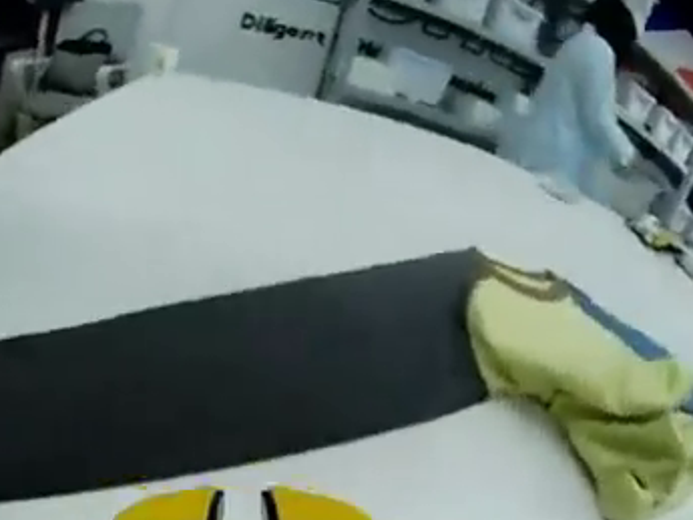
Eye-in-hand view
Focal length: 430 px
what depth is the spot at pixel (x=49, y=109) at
153.1 centimetres

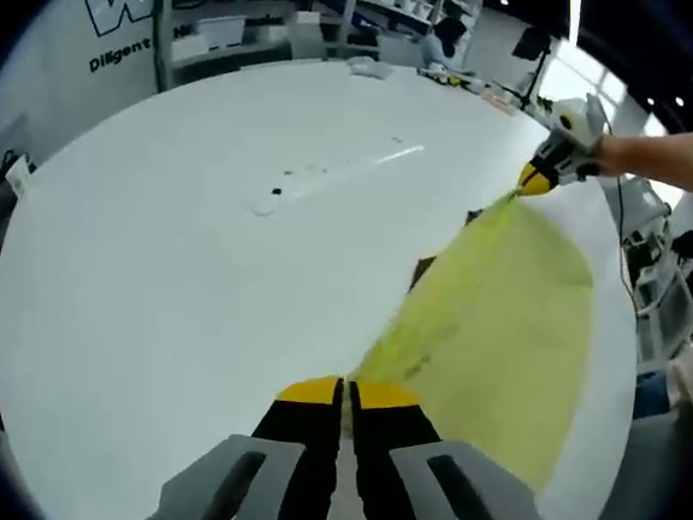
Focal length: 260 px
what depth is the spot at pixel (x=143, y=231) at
18.8 centimetres

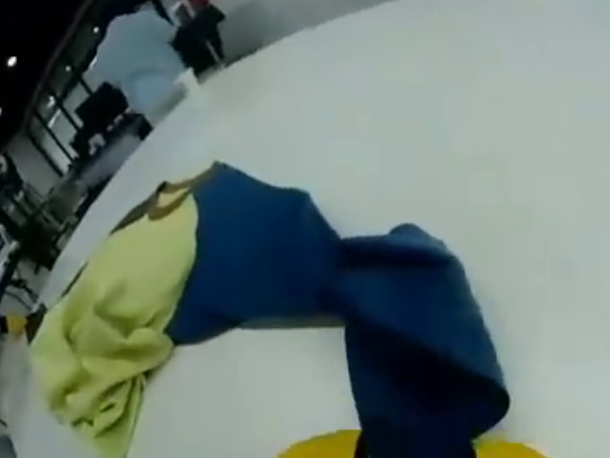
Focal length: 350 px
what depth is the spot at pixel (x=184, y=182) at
43.8 centimetres

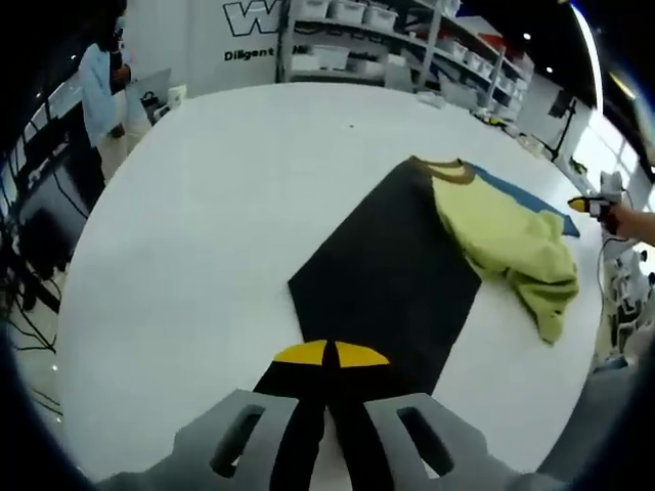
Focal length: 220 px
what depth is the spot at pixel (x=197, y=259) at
16.1 centimetres

